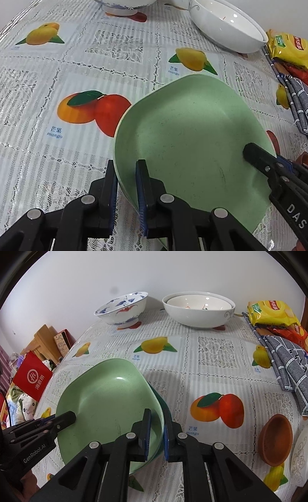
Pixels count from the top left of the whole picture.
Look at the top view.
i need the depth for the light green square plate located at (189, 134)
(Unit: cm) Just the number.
15.9
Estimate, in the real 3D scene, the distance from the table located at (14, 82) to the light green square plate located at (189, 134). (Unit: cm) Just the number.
21.5
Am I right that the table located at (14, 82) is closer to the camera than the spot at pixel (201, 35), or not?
yes
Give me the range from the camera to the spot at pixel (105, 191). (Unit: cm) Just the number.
8.3
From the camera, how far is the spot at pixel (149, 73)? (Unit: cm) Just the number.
22.6
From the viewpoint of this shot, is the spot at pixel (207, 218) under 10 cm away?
yes
